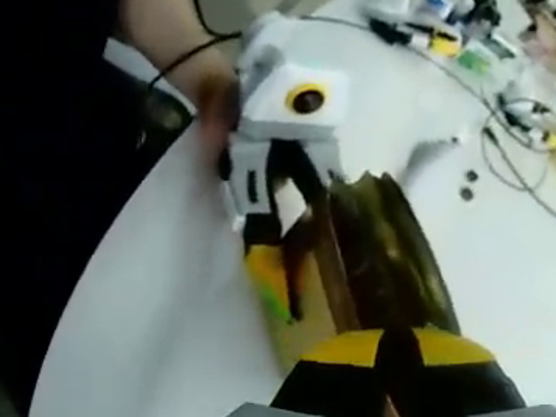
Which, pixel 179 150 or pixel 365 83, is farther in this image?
pixel 365 83

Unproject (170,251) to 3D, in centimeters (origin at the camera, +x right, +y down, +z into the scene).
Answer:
(-9.2, 3.6, 26.7)

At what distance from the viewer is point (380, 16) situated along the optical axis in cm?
52.5

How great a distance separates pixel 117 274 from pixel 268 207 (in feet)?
0.464

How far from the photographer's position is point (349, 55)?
481 mm

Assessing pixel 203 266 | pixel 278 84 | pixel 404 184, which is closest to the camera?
pixel 278 84

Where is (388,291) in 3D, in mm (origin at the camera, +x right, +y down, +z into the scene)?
(43, 34, 125)

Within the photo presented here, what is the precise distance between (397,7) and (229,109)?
0.459 metres

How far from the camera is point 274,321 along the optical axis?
9.71 inches

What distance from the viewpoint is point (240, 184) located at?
0.222 m

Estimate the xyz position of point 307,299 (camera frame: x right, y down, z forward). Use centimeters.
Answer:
(1.4, 5.0, 17.7)

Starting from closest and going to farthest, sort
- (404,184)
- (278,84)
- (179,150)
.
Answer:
(278,84)
(179,150)
(404,184)

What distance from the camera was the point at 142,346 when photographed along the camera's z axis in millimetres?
226

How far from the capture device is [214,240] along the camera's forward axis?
0.284m

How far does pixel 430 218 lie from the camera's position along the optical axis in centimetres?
37.8

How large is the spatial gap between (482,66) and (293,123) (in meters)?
0.661

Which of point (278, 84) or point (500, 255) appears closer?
point (278, 84)

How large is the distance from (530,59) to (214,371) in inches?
53.81

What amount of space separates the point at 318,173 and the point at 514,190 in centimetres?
45.5

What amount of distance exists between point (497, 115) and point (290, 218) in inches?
22.32

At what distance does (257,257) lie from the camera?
0.675ft

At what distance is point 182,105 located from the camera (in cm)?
47.4

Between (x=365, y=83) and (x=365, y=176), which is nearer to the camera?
(x=365, y=176)
